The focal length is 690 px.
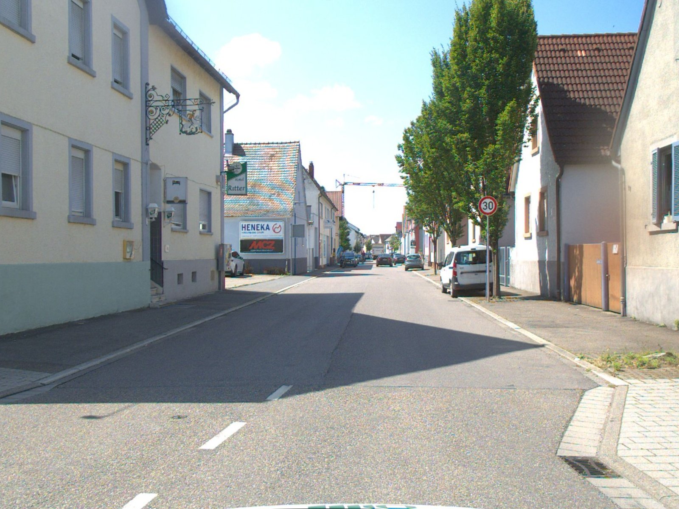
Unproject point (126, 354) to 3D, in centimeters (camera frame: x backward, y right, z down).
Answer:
(-1113, -348, 156)

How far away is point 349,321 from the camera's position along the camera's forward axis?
51.4 ft

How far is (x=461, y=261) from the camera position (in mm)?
24954

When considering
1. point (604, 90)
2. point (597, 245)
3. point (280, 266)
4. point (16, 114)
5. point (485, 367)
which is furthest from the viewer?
point (280, 266)

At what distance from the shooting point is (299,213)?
167 ft

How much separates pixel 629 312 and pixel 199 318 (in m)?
10.2

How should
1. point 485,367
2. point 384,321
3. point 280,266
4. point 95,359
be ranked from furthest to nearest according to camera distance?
point 280,266 > point 384,321 > point 95,359 > point 485,367

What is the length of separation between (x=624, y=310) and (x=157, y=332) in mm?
10650

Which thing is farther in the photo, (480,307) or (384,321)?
(480,307)

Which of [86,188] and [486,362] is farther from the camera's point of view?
[86,188]

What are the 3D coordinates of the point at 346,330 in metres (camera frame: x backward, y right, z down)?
(-13.98, 0.14, 1.47)

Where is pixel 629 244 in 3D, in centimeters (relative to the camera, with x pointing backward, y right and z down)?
(-1616, 678, -23)

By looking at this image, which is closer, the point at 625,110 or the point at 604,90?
the point at 625,110

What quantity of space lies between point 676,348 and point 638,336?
1.77 m

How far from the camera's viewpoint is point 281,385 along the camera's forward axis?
821cm

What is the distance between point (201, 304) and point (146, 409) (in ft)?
45.7

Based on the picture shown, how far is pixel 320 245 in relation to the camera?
69090 millimetres

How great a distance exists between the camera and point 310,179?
64.9 m

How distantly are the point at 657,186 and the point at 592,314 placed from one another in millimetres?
3634

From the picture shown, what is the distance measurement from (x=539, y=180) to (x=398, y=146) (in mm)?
13001

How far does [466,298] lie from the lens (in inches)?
918

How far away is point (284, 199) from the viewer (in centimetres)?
4802

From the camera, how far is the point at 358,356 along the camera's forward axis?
10313 mm
